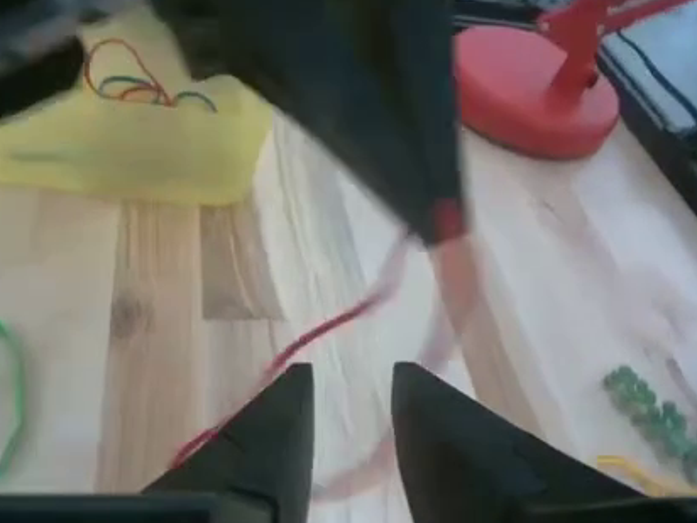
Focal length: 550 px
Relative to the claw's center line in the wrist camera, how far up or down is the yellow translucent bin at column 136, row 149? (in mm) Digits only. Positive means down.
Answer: -23
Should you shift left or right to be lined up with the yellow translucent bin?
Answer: left
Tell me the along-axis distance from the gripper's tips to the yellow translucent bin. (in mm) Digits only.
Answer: 198
